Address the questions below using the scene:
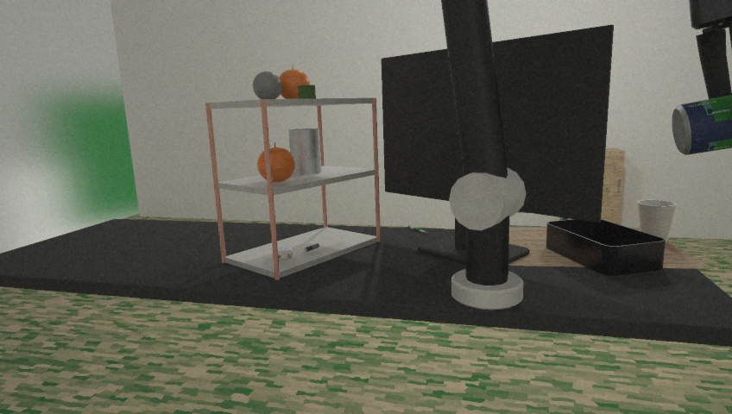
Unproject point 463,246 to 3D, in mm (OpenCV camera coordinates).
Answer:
(225, 91, 1096)

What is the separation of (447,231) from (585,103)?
1.774 feet

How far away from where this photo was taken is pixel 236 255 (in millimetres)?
1115

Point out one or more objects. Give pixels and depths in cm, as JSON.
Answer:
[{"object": "bin", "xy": [602, 254], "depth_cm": 93.6}, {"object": "ball", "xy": [267, 85], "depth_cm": 105.1}, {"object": "cup", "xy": [656, 216], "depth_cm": 111.0}, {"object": "mug", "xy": [306, 150], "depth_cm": 113.4}]

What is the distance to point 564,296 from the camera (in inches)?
33.25

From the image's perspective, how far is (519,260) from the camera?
1.041m

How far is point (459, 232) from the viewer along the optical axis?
1.097m

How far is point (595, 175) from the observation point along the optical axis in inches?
34.47

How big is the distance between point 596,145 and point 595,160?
0.029m

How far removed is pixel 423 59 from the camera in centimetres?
112.4

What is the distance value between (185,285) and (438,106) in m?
0.688

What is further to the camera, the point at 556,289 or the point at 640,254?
the point at 640,254

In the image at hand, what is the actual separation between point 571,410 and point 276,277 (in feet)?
4.897

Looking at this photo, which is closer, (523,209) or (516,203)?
(516,203)

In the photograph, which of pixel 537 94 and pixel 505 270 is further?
pixel 537 94

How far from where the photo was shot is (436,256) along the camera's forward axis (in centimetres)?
109.2

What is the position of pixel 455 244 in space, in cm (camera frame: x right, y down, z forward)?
(21.0, 8.8, 111.2)

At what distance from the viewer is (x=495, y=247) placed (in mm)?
801
